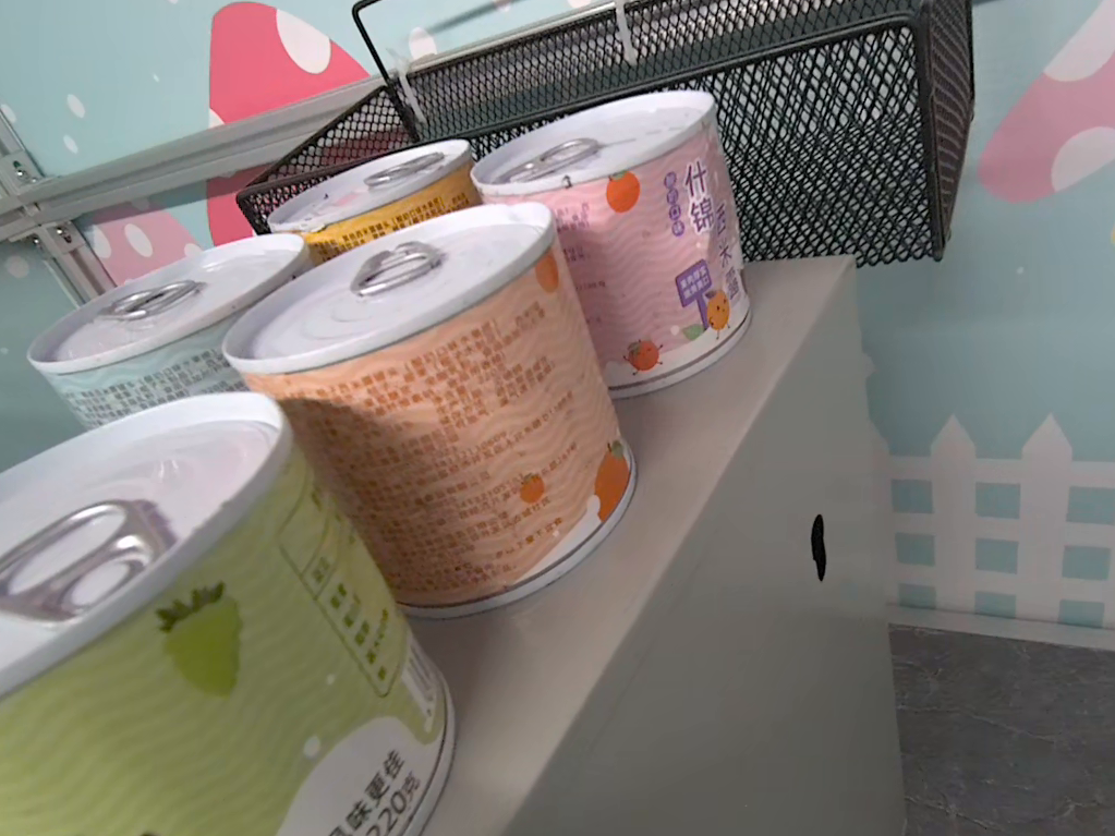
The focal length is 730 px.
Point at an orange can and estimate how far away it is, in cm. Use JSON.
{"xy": [425, 355], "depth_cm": 13.6}
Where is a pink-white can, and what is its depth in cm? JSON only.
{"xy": [629, 165], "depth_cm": 18.9}
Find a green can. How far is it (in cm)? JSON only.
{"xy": [106, 705], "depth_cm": 8.9}
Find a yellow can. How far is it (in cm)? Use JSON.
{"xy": [403, 188], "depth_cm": 23.6}
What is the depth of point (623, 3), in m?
0.400
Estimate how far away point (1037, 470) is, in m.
0.508
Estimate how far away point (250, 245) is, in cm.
23.0
